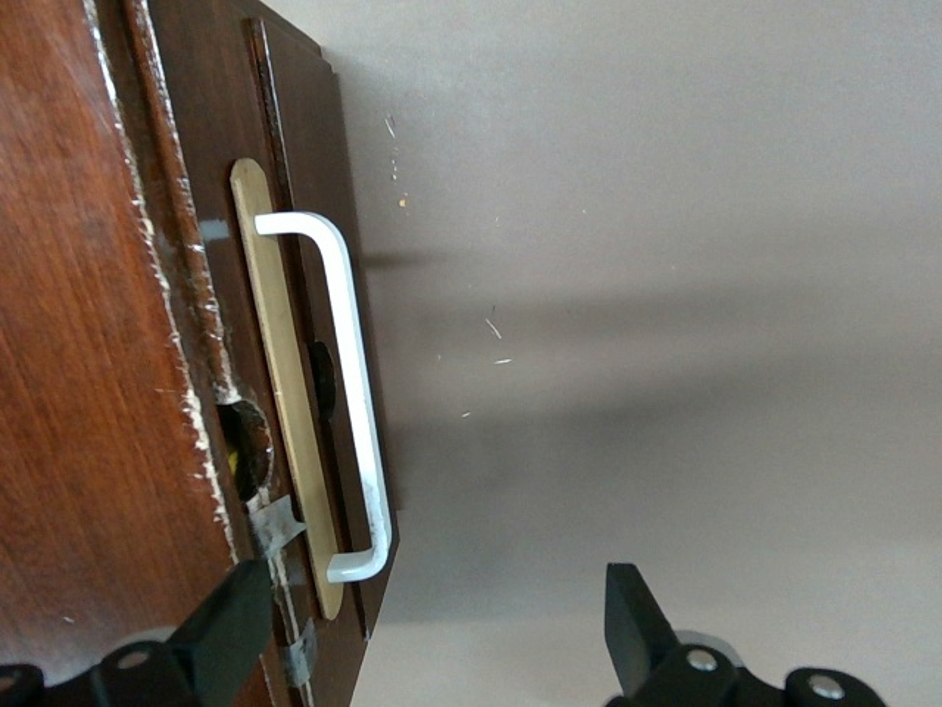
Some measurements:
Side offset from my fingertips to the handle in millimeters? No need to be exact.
50 to the left
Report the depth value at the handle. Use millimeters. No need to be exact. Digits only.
266
